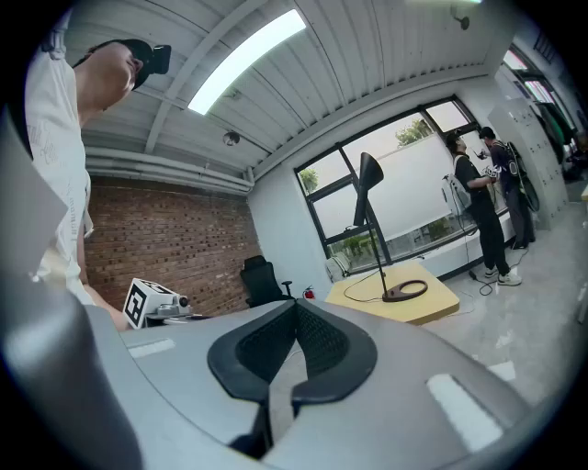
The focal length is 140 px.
- What distance is there between point (x=233, y=307) and point (x=390, y=262) (m)? Just the number.
= 2.43
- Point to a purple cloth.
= not in frame
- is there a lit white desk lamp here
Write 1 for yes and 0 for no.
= 0
- Where in the image can you see a lamp?
= (x=368, y=173)
